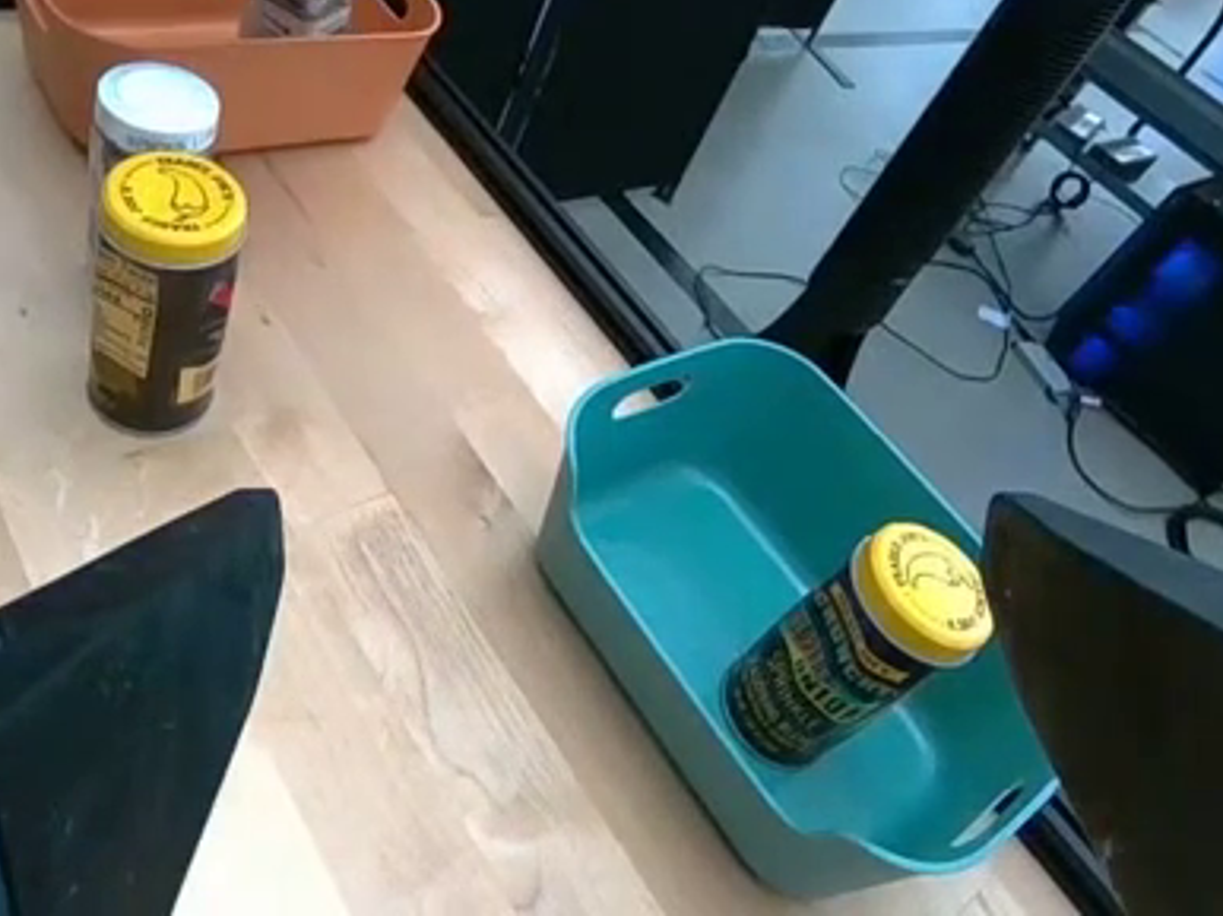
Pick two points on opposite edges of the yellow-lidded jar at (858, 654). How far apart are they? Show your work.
Physical size ≈ 4.7 cm
Opposite edges: (815, 587), (892, 706)
Size in pixels = sqrt((892 - 815)^2 + (706 - 587)^2) = 142 px
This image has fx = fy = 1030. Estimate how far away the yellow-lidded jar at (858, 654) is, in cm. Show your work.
Distance from the camera = focal length * physical size / size in pixels = 1030 * 4.7 / 142 = 34.1 cm
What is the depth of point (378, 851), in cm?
33.4
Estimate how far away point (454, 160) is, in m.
0.611
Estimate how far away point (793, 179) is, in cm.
251.8
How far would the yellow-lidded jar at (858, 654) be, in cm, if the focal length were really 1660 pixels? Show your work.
Distance from the camera = focal length * physical size / size in pixels = 1660 * 4.7 / 142 = 54.9 cm
